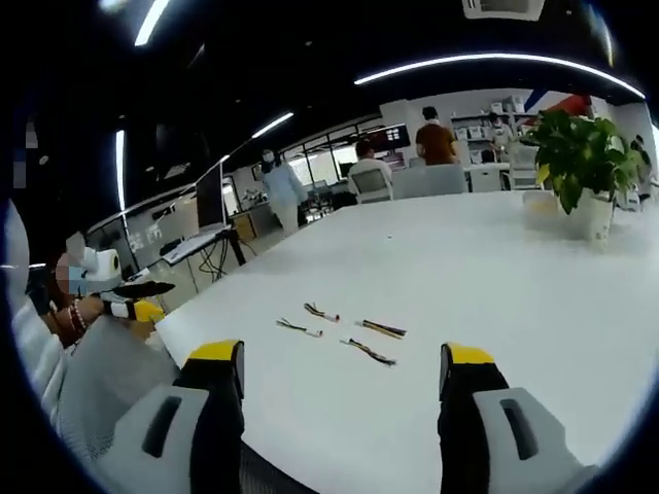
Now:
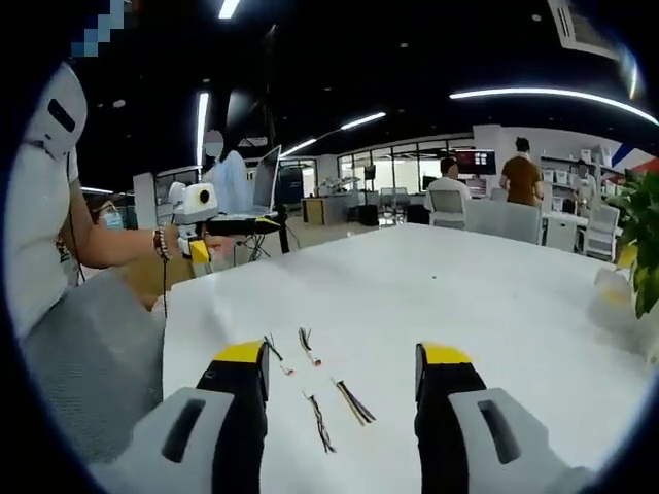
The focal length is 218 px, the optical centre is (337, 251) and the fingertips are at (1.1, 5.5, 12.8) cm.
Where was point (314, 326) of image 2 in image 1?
[315, 298]
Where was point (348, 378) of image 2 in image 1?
[368, 317]
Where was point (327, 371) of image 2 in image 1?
[349, 319]
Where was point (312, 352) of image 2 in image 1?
[327, 314]
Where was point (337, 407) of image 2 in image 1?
[373, 337]
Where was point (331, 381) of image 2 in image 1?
[356, 324]
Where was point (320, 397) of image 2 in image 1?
[358, 337]
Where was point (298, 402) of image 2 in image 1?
[340, 350]
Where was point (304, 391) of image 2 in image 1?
[341, 340]
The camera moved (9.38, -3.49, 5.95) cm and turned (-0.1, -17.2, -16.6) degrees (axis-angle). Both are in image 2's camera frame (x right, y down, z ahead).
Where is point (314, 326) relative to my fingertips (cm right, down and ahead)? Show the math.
Match in image 1: (315, 298)
Lens distortion: small
Without the rotation = (315, 298) rotated by (0.1, 17.2, 16.6) degrees = (367, 299)
Disparity in x = 367 - 314 = 53 px
Pixels from centre = 367 - 337 = 30 px
Depth = (focal length * move right - pixels from centre * move ahead) / disparity = (218 * 9.38 - 30 * 5.95) / 53 = (2044.84 - 178.5) / 53 = 1866.34 / 53 = 35.2 cm
Right of the camera: about -3.8 cm
Down from the camera: about 12.8 cm
From the fingertips = (right, down, depth) - fingertips = (-3.8, 12.8, 35.2) - (1.1, 5.5, 12.8) = (-4.9, 7.3, 22.4) cm
Between the fingers? no
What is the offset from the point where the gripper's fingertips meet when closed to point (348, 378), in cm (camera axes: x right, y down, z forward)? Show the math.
Match in image 1: (368, 317)
Lens distortion: significant, but it mostly cancels in the depth
Without the rotation = (368, 317) rotated by (0.1, 17.2, 16.6) degrees = (416, 338)
Disparity in x = 416 - 348 = 68 px
Pixels from centre = 416 - 337 = 79 px
Depth = (focal length * move right - pixels from centre * move ahead) / disparity = (218 * 9.38 - 79 * 5.95) / 68 = (2044.84 - 470.05) / 68 = 1574.79 / 68 = 23.2 cm
Right of the camera: about 1.4 cm
Down from the camera: about 15.5 cm
From the fingertips = (right, down, depth) - fingertips = (1.4, 15.5, 23.2) - (1.1, 5.5, 12.8) = (0.3, 10.0, 10.4) cm
Between the fingers? no
